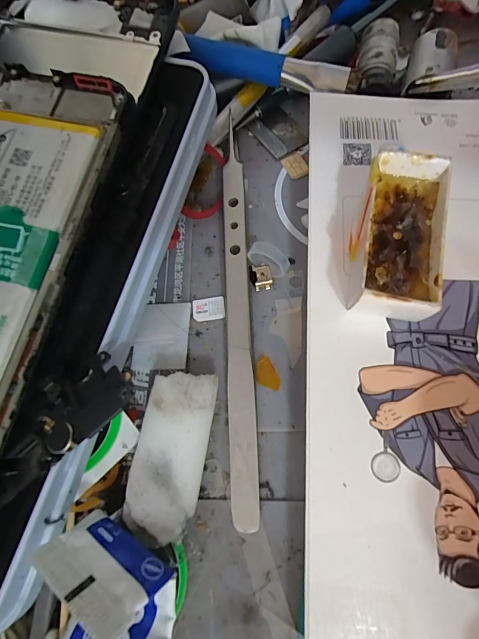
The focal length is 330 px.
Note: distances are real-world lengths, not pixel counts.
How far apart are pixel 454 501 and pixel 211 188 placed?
0.142 m

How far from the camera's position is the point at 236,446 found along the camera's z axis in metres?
0.107

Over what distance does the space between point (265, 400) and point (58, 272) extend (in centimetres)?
7.6

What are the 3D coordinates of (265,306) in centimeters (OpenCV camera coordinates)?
(1.0, -0.5, 12.5)

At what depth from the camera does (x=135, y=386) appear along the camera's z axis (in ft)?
0.401

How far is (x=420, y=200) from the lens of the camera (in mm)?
103

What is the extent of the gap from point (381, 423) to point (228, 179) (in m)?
0.104

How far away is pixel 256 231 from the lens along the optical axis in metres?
0.137

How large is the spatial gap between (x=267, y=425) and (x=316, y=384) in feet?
0.079

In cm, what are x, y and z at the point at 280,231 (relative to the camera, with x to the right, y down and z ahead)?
(1.7, -3.6, 13.6)

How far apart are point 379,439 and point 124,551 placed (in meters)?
0.073

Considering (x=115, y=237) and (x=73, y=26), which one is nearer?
(x=115, y=237)

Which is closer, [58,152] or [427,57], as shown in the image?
[58,152]

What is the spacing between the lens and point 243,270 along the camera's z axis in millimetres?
123

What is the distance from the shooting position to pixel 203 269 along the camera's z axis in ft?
0.446

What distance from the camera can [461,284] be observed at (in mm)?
106

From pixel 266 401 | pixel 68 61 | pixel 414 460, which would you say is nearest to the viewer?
pixel 414 460

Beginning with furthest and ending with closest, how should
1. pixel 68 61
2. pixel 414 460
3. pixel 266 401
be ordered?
pixel 68 61, pixel 266 401, pixel 414 460

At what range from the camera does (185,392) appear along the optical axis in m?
0.107

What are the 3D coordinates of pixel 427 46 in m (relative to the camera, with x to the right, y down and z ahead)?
(0.076, -0.110, 0.134)

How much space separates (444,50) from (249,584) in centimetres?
19.9

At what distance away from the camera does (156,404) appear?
104 millimetres

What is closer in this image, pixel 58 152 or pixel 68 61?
pixel 58 152
